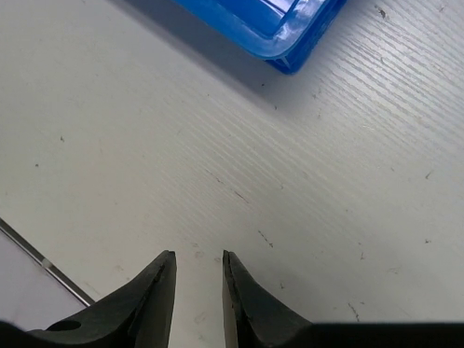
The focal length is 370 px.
Follow the gripper's pointing line: does it get within 0.03m of the blue tray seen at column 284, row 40? No
how far ahead along the gripper direction is the blue tray
(Unit: metres) Roughly is fine. 0.07m
